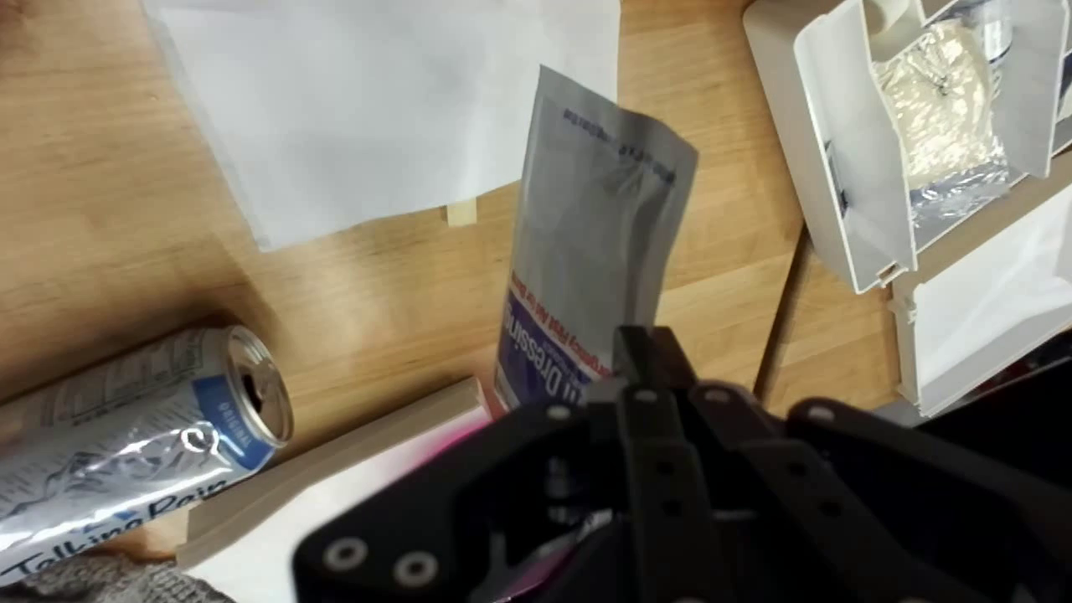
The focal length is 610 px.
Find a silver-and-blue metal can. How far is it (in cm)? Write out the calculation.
Pixel: (142, 435)
Edge pixels: (92, 369), (157, 518)
Span in the image = sqrt((157 - 92)**2 + (518 - 369)**2) = 163 px
Real span ~ 6.4 cm
Depth = focal length * real span / span in the image = 610 * 6.4 / 163 = 24.0 cm
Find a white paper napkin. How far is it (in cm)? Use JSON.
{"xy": [377, 100], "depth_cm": 23.6}
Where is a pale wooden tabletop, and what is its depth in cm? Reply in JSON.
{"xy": [401, 285], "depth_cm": 29.8}
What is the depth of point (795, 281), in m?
0.426
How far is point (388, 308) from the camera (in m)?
0.303
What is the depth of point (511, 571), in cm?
10.8
